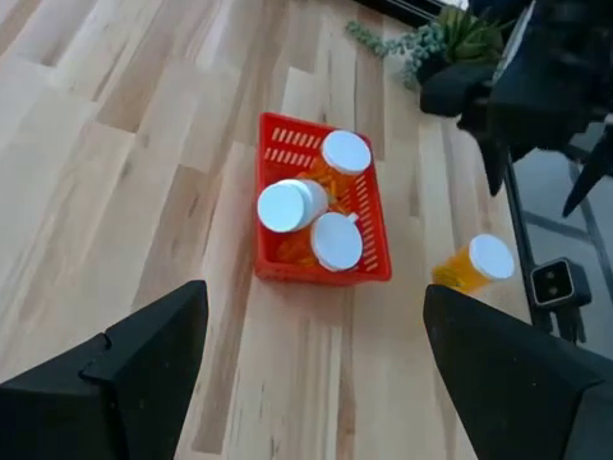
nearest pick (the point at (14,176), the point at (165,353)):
The point at (165,353).
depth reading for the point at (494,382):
3.2 inches.
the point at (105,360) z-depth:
2.4 inches.
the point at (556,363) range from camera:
2.7 inches.
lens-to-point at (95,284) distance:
11.9 inches.
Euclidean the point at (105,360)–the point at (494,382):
2.8 inches.
